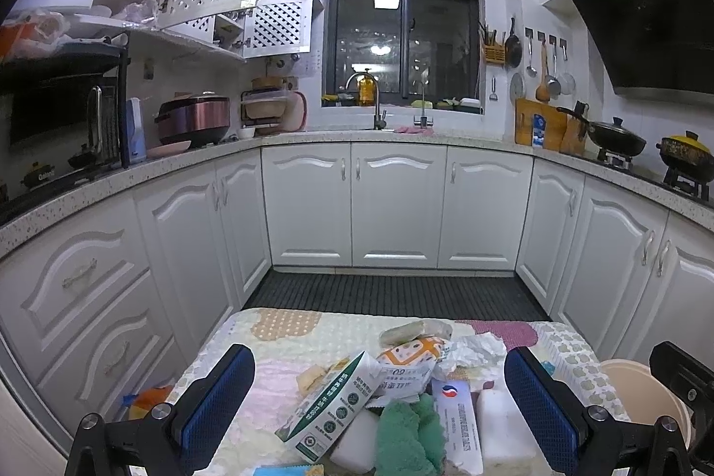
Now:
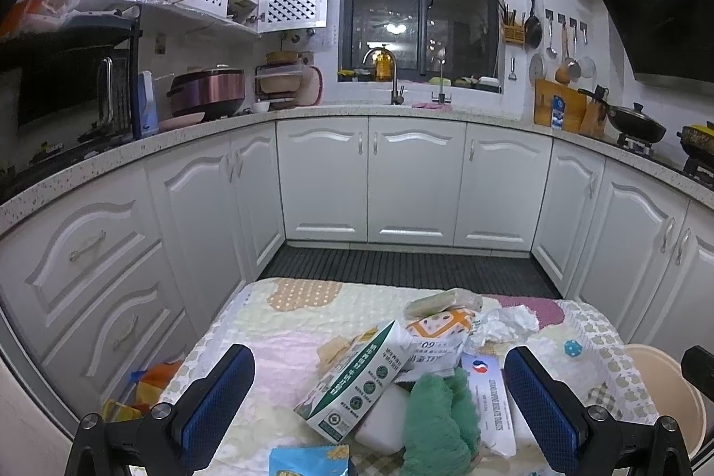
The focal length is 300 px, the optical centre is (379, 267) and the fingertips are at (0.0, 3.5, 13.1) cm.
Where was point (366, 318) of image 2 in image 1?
[343, 347]
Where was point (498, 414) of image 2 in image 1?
[466, 435]
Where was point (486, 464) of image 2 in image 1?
out of view
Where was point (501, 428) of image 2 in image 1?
[468, 448]
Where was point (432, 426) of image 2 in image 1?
[398, 448]
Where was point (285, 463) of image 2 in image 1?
out of view
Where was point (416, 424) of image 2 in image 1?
[384, 446]
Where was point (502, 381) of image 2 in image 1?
[471, 403]
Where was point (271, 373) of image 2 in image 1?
[255, 399]
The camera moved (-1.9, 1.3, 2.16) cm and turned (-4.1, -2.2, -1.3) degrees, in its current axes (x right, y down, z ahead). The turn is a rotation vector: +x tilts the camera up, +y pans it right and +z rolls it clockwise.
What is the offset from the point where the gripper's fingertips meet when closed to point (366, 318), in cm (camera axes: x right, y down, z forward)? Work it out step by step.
Match in image 1: (343, 347)
Lens distortion: too large to triangulate
Depth by eye: about 38.1 cm
Right of the camera = (x - centre x) * depth / focal length = (366 - 379) * 38.1 / 300 = -1.7 cm
Down from the camera = (y - centre y) * depth / focal length = (318 - 267) * 38.1 / 300 = 6.5 cm
From the fingertips = (right, down, depth) - fingertips = (-1.7, 6.5, 38.1) - (0.0, 3.5, 13.1) = (-1.7, 3.0, 25.0) cm
Between the fingers? no
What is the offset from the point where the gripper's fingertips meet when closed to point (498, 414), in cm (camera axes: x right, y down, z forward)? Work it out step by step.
Match in image 1: (466, 435)
Lens distortion: too large to triangulate
Depth by eye: about 23.6 cm
Right of the camera: about 10.9 cm
Down from the camera: about 13.5 cm
From the fingertips = (right, down, depth) - fingertips = (10.9, 13.5, 23.6) - (0.0, 3.5, 13.1) = (10.9, 10.0, 10.5) cm
Between the fingers? no
